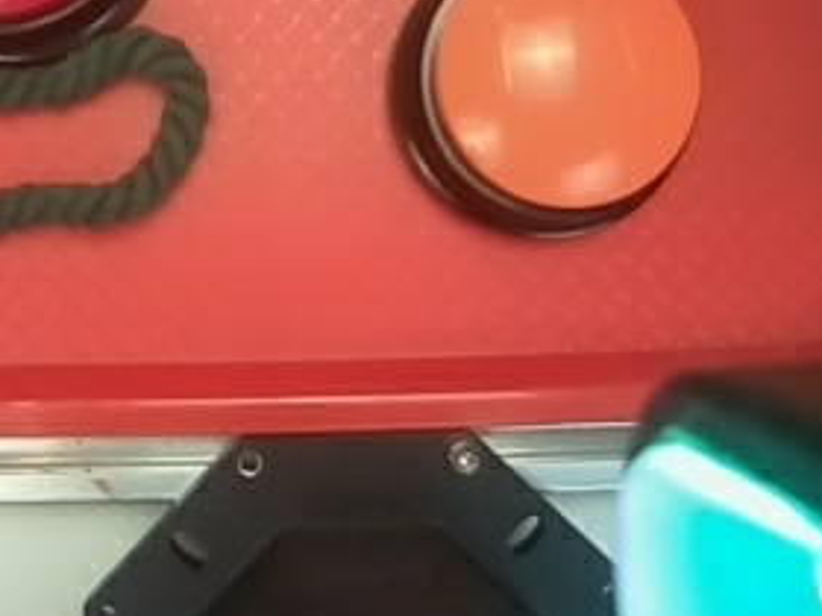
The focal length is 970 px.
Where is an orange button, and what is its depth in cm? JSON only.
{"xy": [565, 48], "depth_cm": 25.3}
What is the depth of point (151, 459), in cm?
27.5
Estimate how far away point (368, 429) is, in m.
0.266
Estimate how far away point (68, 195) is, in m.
0.278
